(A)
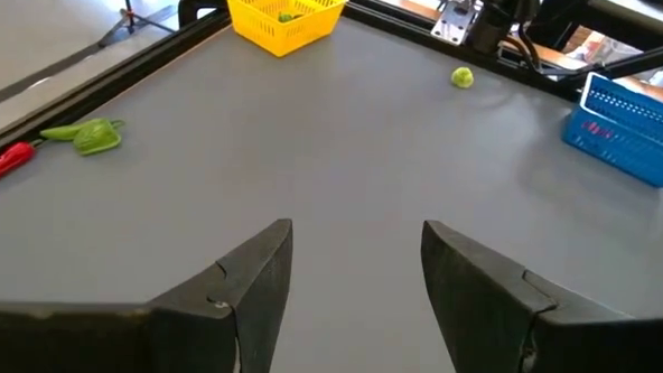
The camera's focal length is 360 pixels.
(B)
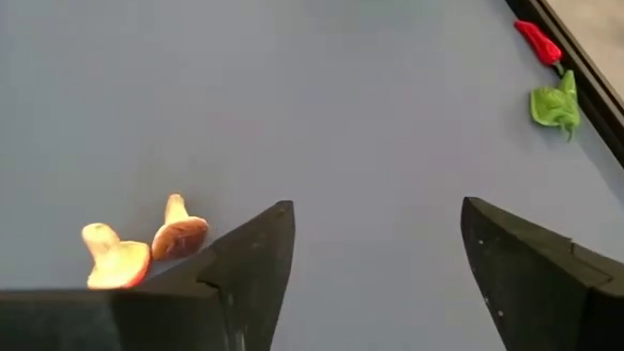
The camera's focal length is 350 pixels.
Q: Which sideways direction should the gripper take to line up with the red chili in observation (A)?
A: Left
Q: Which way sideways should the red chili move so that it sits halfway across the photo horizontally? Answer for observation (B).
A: Left
